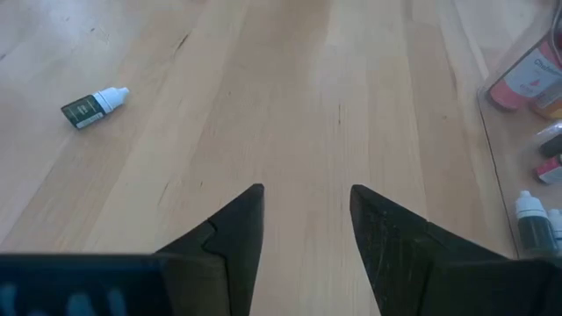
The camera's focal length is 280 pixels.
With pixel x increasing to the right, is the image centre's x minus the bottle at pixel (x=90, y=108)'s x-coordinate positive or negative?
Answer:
Positive.
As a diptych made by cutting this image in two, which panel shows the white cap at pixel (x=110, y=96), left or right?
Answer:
Left.
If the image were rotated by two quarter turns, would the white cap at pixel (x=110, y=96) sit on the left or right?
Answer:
Right.
